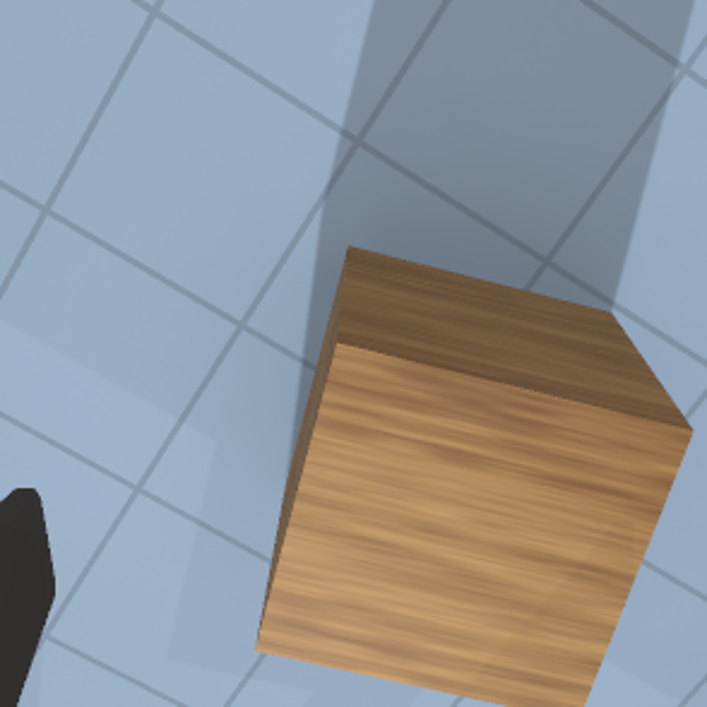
<question>How much distance separates the camera from the block at x=467, y=489, in metres?</question>
<answer>~0.151 metres</answer>
<question>Determine whether the point at x=486, y=496 is positioned farther from the camera than the point at x=612, y=20. Return a boolean.</question>
<answer>false</answer>
<question>How long would a straight line from the point at x=119, y=688 to the block at x=467, y=489 be, in metres?</question>
<answer>~0.123 metres</answer>
<question>When you look at this picture and think about how far things are from the camera, which would you say is nearer, the point at x=484, y=667 or the point at x=15, y=275?</question>
<answer>the point at x=484, y=667</answer>
<question>what is distance of the point at x=470, y=561 to the camera
Answer in metres.</question>
<answer>~0.156 metres</answer>
<question>depth check: the point at x=501, y=191 beyond the point at x=119, y=688? Return a boolean.</question>
<answer>false</answer>
<question>How far do you reckon the point at x=484, y=667 is from the point at x=501, y=191, in metres?</question>
<answer>~0.087 metres</answer>
